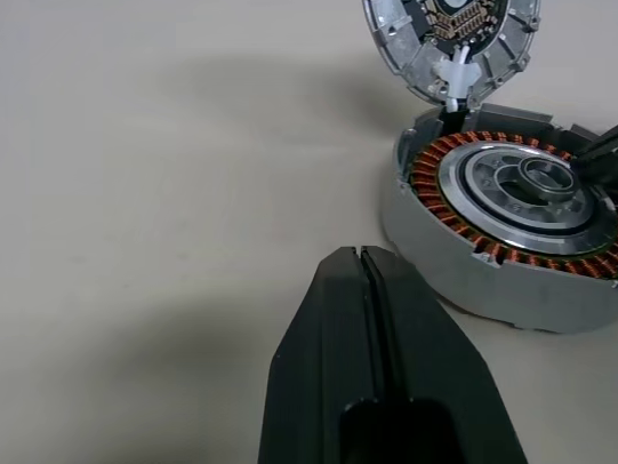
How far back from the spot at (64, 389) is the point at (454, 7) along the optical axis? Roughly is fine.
6 cm
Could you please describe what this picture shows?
A dark gripper points toward a round grey motor-like device with copper windings and a metal centre, with a clear round part holding electronics raised behind it.
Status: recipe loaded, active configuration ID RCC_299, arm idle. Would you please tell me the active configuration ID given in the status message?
RCC_299
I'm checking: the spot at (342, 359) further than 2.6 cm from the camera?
yes
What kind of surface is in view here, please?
It is a plain, pale surface with some soft shadows on it.
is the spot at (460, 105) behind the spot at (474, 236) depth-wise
yes
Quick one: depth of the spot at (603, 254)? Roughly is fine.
13 cm
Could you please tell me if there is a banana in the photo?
No, there is no banana in the photo.
